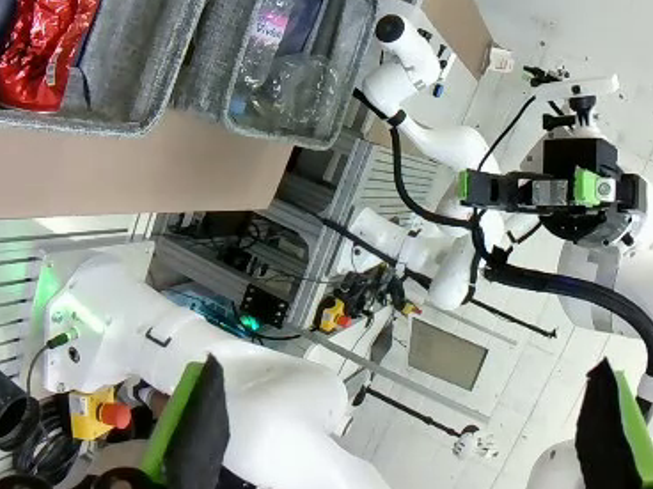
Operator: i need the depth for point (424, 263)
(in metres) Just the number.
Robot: 1.979
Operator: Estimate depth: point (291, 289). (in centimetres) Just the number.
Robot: 212.5
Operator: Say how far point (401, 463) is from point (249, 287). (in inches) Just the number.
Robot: 87.2
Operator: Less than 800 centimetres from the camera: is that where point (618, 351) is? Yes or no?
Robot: yes
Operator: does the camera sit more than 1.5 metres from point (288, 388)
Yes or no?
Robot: no
